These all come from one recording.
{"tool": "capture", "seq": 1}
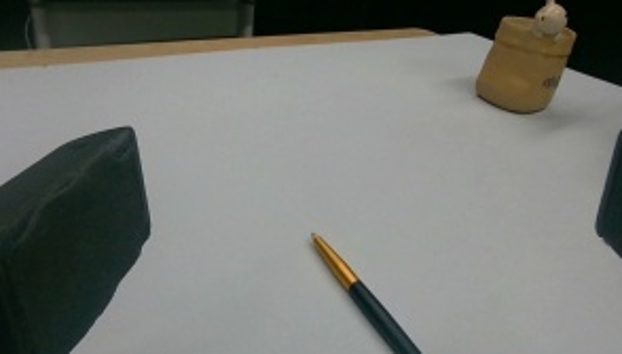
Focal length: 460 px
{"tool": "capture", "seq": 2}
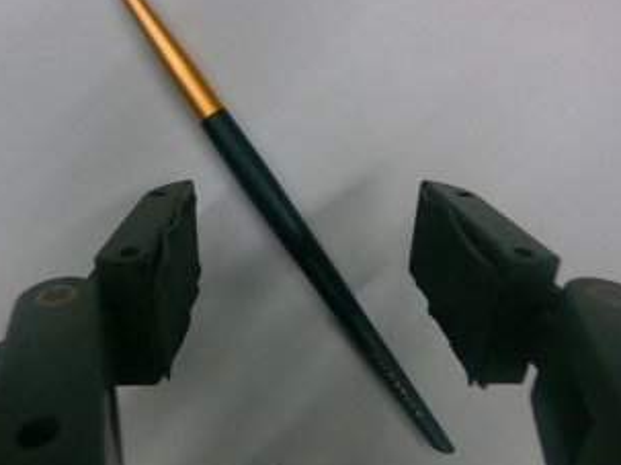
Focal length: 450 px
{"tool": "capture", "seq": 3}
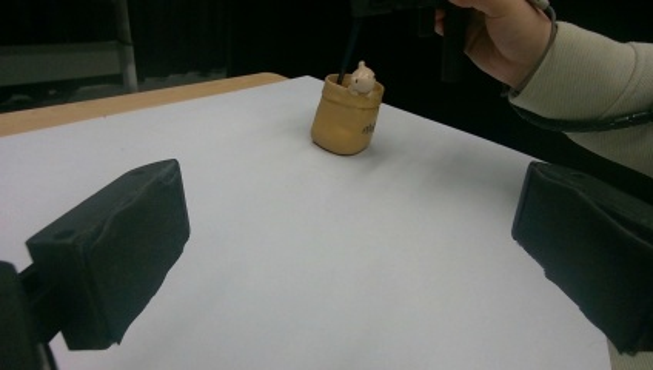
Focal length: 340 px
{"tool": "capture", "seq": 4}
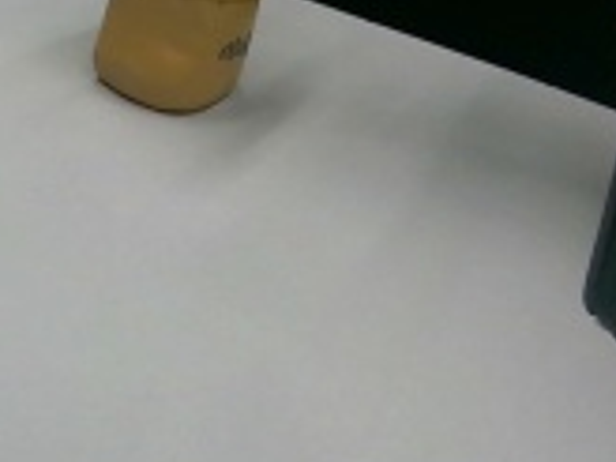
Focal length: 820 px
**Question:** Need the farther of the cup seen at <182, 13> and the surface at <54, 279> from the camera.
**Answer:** cup seen at <182, 13>

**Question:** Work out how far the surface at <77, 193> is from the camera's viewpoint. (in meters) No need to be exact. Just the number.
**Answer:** 0.32

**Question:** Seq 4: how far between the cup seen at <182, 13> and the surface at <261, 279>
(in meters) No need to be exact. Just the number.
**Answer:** 0.14

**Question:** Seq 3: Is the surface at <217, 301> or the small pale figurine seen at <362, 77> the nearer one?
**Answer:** surface at <217, 301>

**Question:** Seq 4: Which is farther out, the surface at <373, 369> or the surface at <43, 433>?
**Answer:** surface at <373, 369>

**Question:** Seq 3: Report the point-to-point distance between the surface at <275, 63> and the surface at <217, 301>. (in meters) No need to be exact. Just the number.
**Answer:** 1.24

